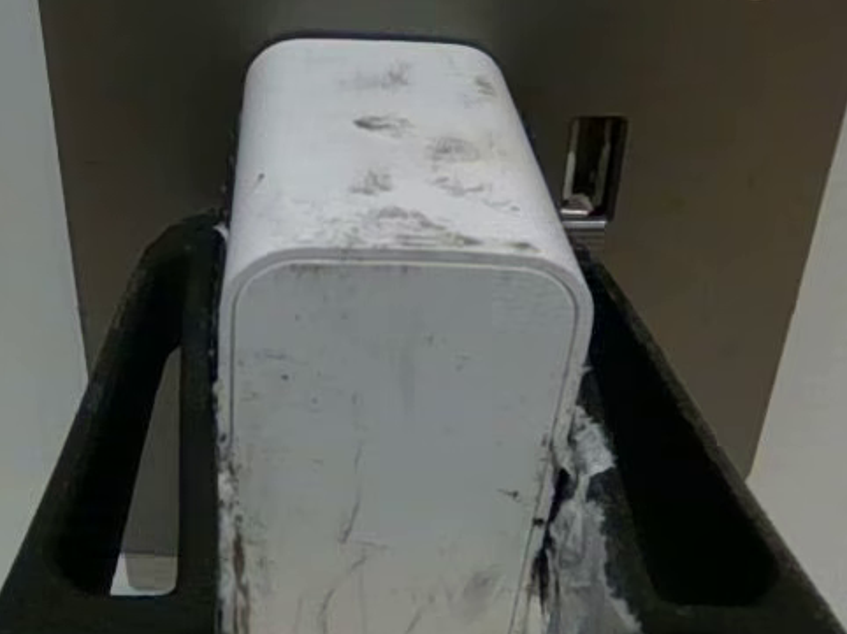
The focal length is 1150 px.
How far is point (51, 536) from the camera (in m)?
0.08
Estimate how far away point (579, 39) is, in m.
0.12
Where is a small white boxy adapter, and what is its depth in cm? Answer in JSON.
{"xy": [403, 288], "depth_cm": 9.1}
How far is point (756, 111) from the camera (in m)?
0.12
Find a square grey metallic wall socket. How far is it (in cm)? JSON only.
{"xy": [668, 16], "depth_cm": 11.4}
